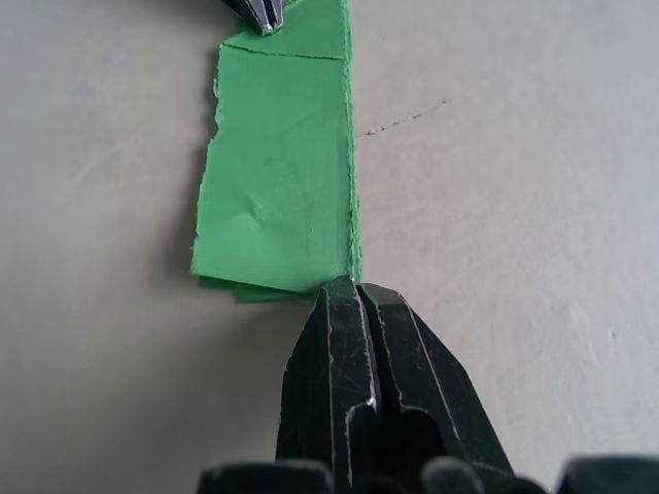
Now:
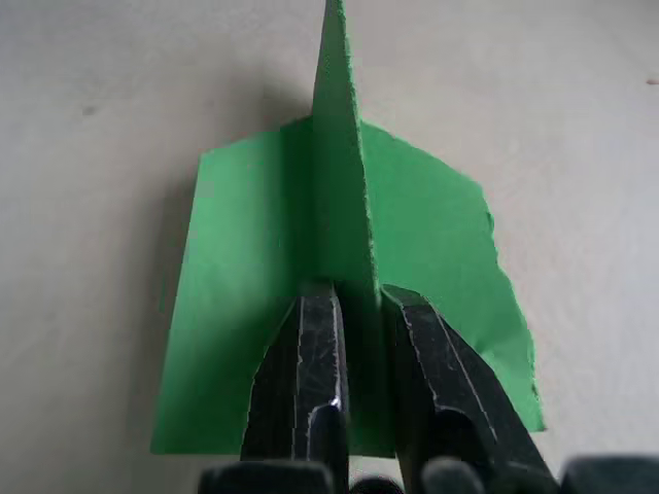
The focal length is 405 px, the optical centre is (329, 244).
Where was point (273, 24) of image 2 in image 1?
out of view
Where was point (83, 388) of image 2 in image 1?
[135, 201]
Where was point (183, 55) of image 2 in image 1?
out of view
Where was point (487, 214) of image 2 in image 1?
moved
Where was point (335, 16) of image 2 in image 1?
out of view
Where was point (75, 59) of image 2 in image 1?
out of view
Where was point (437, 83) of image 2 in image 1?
out of view
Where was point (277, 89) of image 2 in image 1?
out of view
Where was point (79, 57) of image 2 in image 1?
out of view
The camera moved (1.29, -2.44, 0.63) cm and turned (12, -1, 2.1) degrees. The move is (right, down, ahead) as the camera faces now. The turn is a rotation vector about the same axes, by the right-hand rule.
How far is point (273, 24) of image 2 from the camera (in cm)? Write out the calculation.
In image 1: out of view, so can't triangulate
Depth by eye ≈ 17.8 cm
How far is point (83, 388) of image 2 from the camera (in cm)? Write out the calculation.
In image 1: (135, 201)
Lens distortion: small
With the camera's turn undone = (135, 201) rotated by (-12, 1, -2.1) degrees = (143, 293)
Disparity in y = 293 - 388 = -95 px
Pixels from centre = 293 - 244 = 49 px
Depth = (focal length · move down - pixels from centre · move ahead) / disparity = (405 · (-2.44) - 49 · 0.63) / (-95) = (-988.2 - 30.87) / (-95) = -1019.07 / (-95) = 10.7 cm
